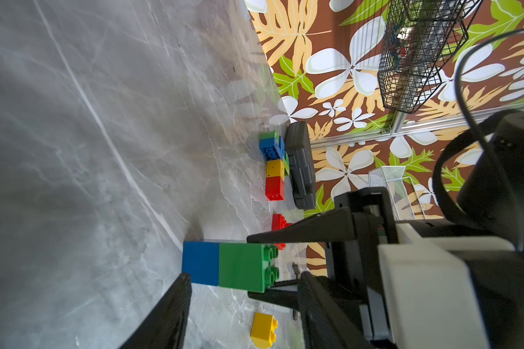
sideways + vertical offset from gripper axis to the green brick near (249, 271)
Right 0.3 cm, then down 4.0 cm.
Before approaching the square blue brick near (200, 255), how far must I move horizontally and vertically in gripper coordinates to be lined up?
Left 3.8 cm, then down 4.7 cm.
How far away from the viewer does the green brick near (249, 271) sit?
Around 14.7 cm.
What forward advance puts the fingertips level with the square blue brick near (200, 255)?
Around 5.8 cm.
